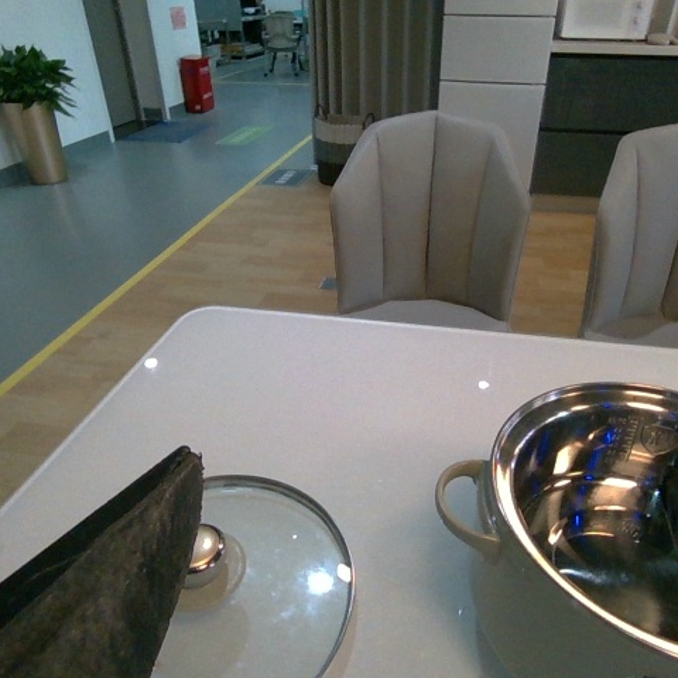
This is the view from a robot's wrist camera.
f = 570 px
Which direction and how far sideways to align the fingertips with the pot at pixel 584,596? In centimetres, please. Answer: Right: 10.3 centimetres
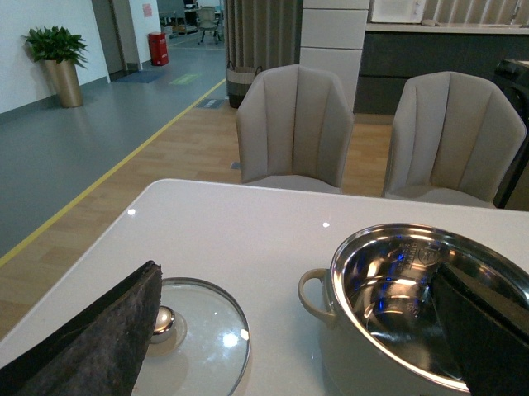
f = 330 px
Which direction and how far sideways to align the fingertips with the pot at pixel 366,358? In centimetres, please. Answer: Right: 9.3 centimetres
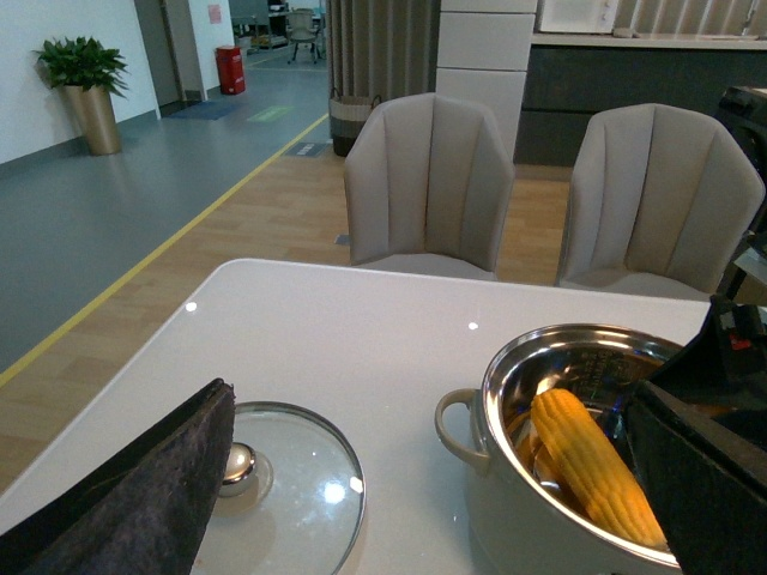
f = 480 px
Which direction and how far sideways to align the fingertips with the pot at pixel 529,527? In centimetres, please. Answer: Right: 9.4 centimetres
